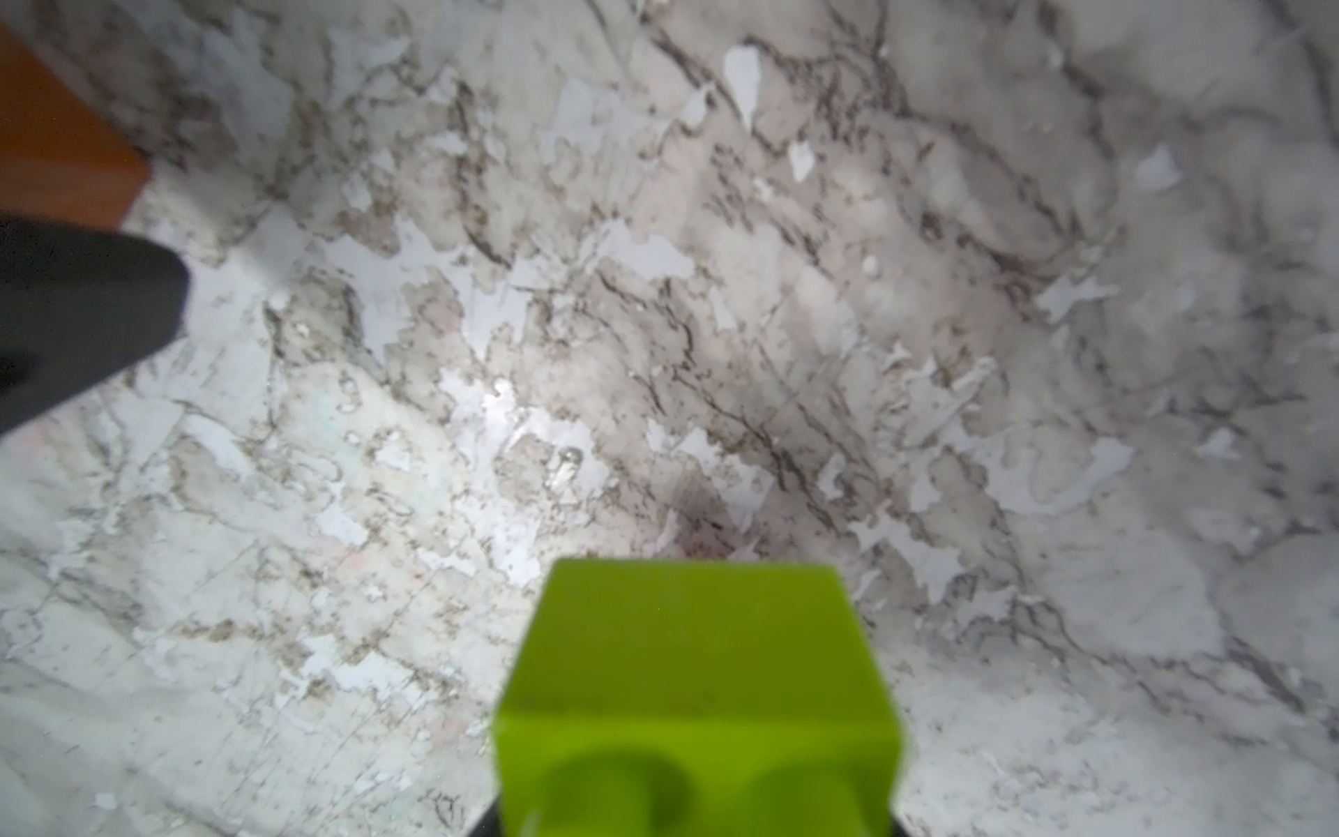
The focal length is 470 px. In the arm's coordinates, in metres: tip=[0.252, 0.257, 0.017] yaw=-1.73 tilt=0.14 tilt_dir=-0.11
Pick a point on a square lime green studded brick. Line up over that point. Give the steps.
Square lime green studded brick: at (778, 757)
Spot straight below the gripper: (676, 639)
Error right in the image ≈ 0.011 m
Error up in the image ≈ 0.029 m (measured in the arm's xy plane; from this camera angle, the point appears below the landing spot)
Image right, in the arm's axes = (cos(yaw), sin(yaw)) = (cos(-1.73), sin(-1.73)) = (-0.159, -0.987)
Image up, in the arm's axes = (-sin(yaw), cos(yaw)) = (0.987, -0.159)
Move = error right × image right + error up × image up = 0.011 × (-0.159, -0.987) + 0.029 × (0.987, -0.159) = (0.027, -0.015) m
Target = tip + move = (0.252, 0.257) + (0.027, -0.015) = (0.279, 0.242) m
Length of the move = √(0.027² + (-0.015)²) = 0.031 m
Lined up to begin with (within 0.02 m)? 0.031 ≥ 0.02, so no
